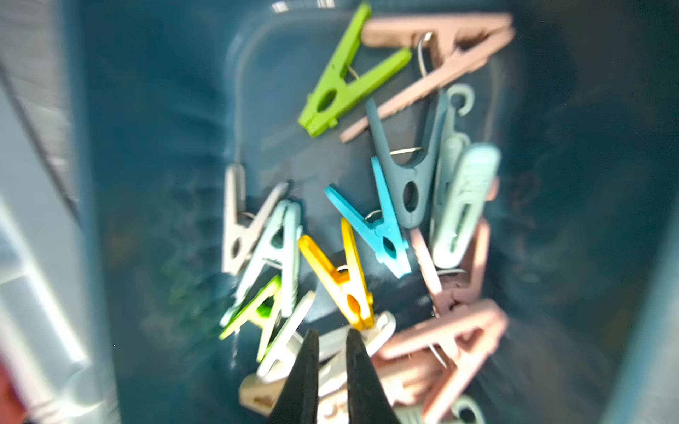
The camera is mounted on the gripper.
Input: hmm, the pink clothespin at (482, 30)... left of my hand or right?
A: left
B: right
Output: B: right
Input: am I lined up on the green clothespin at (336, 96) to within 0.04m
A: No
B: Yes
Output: A: No
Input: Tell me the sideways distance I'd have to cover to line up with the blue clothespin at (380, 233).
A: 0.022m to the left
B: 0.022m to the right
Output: B: 0.022m to the right
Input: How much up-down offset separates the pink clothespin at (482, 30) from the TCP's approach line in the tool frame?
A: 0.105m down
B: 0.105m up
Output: B: 0.105m up
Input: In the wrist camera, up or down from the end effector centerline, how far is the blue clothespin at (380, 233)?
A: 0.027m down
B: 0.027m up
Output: B: 0.027m up
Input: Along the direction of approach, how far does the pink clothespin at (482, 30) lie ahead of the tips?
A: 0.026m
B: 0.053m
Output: B: 0.053m
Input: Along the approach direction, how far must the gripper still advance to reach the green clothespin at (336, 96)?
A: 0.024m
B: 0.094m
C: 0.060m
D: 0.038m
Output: C: 0.060m
